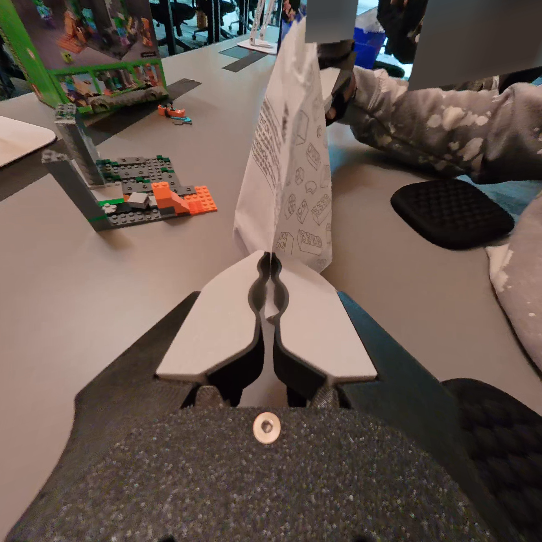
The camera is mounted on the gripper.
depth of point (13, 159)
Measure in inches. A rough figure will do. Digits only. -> 11
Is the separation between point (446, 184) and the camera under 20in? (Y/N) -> Y.
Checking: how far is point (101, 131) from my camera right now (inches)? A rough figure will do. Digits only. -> 14
